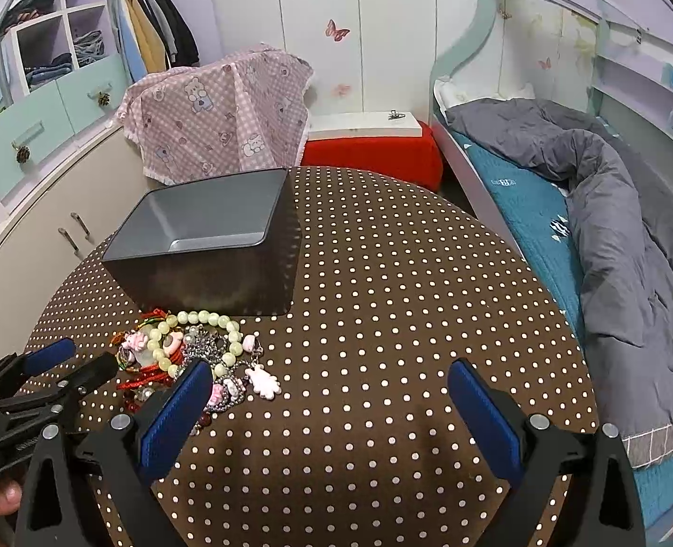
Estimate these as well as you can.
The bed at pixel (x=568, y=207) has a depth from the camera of 71.1 centimetres.
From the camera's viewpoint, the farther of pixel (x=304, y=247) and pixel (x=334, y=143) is pixel (x=334, y=143).
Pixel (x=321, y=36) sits 113.8 centimetres from the camera.
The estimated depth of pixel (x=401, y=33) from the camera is 109.8 centimetres.
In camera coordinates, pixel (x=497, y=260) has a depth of 22.5 centimetres.
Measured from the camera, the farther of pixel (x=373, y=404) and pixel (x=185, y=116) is pixel (x=185, y=116).
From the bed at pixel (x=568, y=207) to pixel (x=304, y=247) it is 92.4 centimetres.
